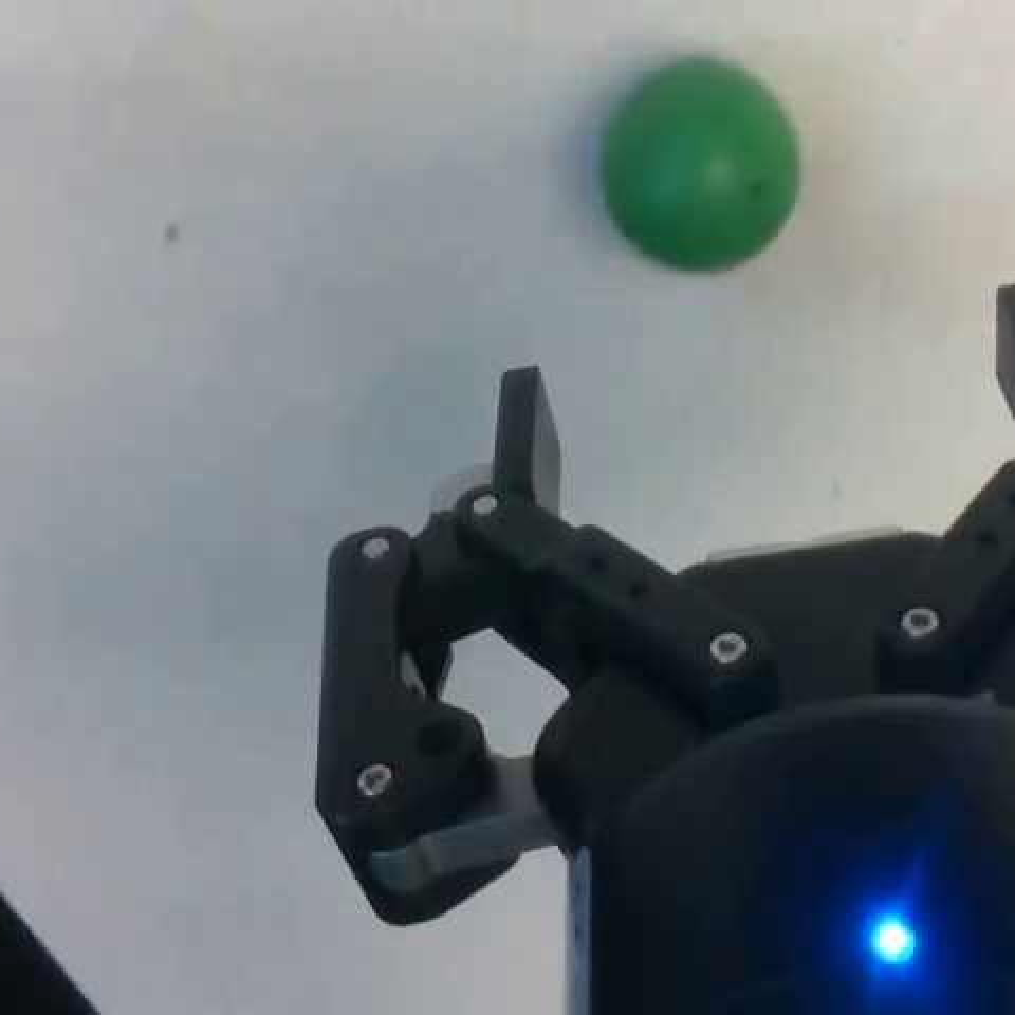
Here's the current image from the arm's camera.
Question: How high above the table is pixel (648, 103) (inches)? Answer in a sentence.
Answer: Relative to the table, the height of pixel (648, 103) is 1 inch.

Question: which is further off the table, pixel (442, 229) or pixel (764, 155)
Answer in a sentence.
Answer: Of pixel (442, 229) and pixel (764, 155), pixel (764, 155) is higher.

